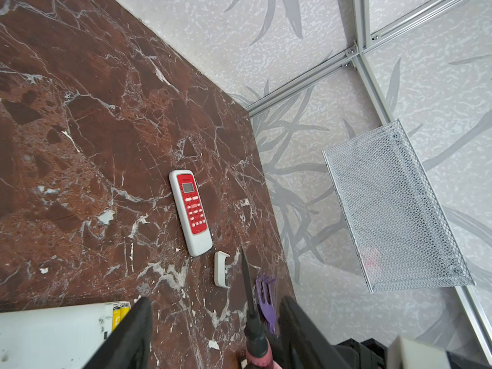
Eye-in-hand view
Depth to the white remote located at (182, 177), please. Answer in a sentence.
The z-distance from the camera to the white remote located at (182, 177) is 382 mm.

What's the span of the white remote located at (182, 177) along its longest direction? Answer in a sentence.
In the real world, the longest dimension of the white remote located at (182, 177) is about 132 mm.

